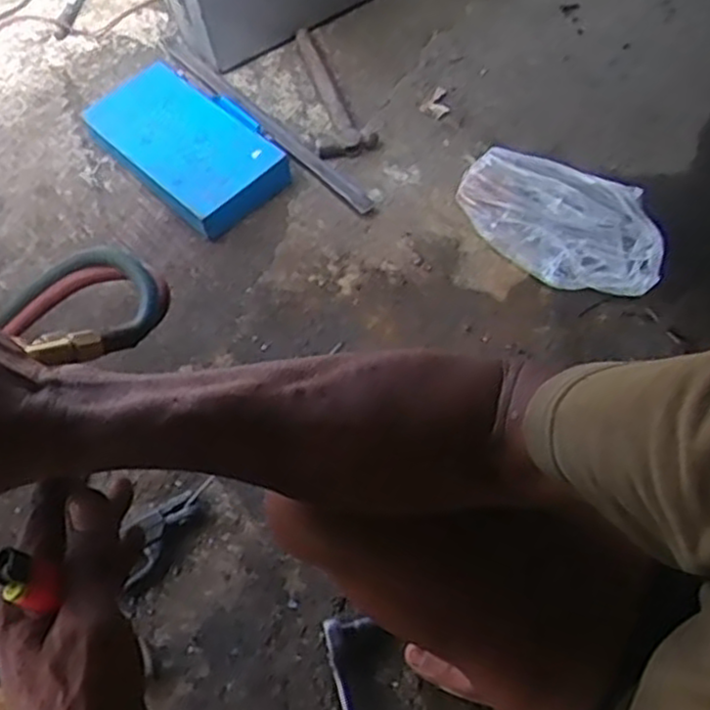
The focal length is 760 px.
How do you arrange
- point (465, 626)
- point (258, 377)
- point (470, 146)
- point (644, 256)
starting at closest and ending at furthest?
point (258, 377) → point (465, 626) → point (644, 256) → point (470, 146)

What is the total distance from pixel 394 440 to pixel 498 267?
0.594 metres

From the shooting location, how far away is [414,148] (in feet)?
3.352

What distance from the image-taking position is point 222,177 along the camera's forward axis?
96.4 centimetres

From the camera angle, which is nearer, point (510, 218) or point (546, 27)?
point (510, 218)

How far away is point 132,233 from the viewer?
1012mm

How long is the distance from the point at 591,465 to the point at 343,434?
0.379 ft

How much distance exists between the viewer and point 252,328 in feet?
2.978

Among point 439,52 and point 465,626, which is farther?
point 439,52

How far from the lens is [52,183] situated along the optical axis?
3.480ft

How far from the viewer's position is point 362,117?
104.3cm

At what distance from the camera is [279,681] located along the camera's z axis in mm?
716

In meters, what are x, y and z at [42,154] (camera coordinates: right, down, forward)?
(-0.452, -0.291, 1.099)

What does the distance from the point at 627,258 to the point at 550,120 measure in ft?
0.901

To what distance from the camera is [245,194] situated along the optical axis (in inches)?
38.12

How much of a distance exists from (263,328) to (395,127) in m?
0.342

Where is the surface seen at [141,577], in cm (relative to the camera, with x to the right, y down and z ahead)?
(-21.4, 22.3, 76.2)

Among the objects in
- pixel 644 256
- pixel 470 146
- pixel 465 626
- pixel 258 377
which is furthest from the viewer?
pixel 470 146

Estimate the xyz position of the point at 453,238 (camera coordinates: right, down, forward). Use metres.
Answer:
(0.123, -0.146, 0.947)

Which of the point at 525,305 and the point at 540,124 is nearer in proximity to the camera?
the point at 525,305

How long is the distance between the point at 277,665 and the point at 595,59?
87.7cm

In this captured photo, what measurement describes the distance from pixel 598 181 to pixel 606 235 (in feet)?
0.210

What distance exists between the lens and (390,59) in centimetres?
108.1
